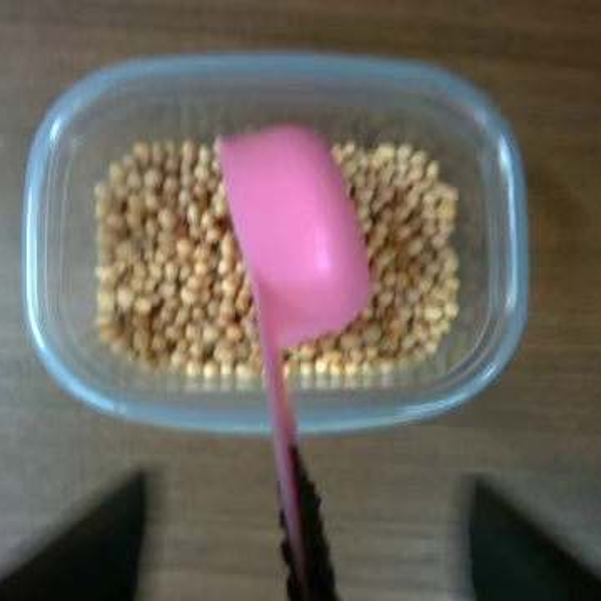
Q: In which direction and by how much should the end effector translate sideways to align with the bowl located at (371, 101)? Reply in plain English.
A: The off-center distance of the bowl located at (371, 101) from the gripper centerline is 2.1 cm to the right.
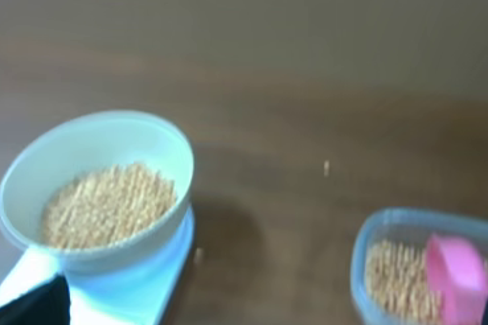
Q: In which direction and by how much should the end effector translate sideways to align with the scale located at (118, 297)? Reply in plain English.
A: The off-center distance of the scale located at (118, 297) from the gripper centerline is 14.3 cm to the left.
